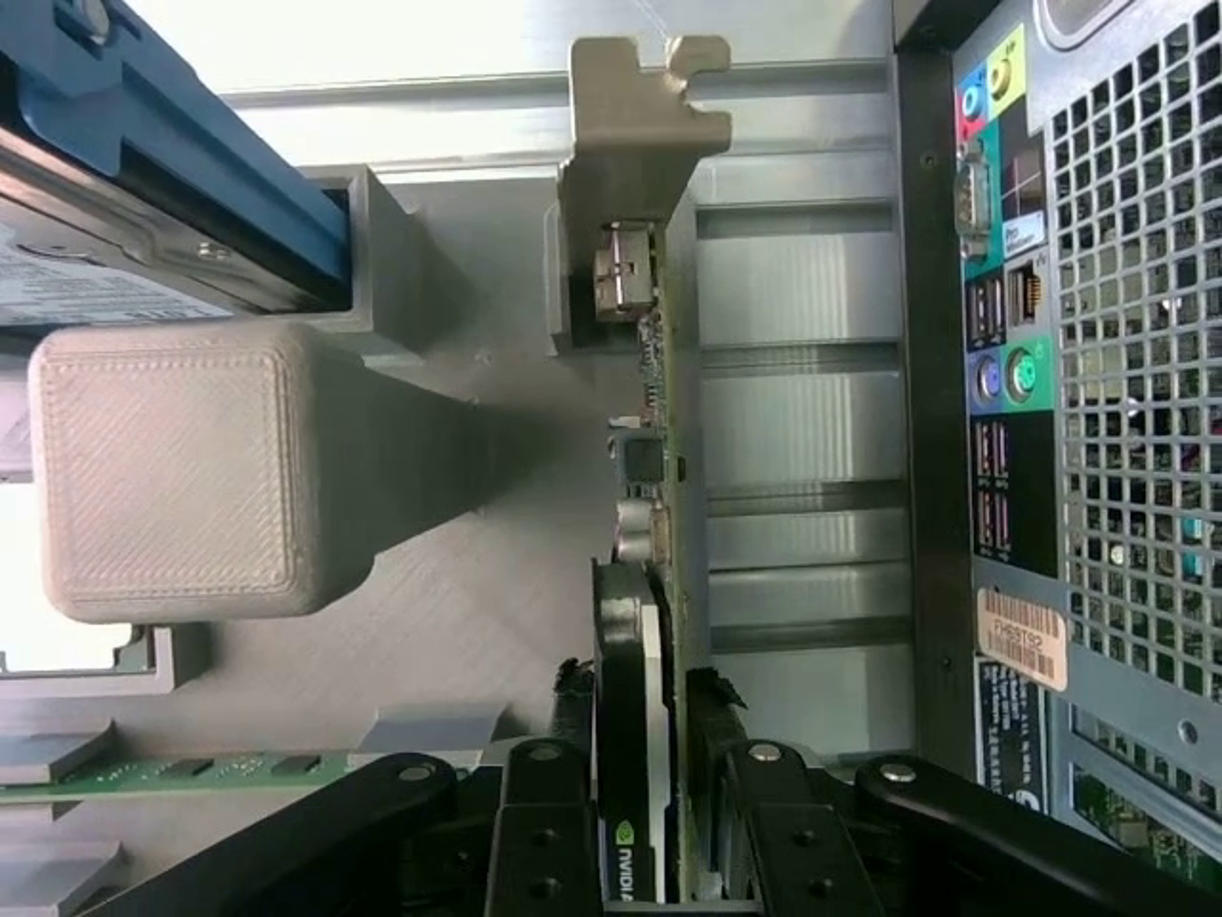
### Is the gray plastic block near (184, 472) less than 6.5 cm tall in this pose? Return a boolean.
false

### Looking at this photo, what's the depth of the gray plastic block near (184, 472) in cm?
around 6.9 cm

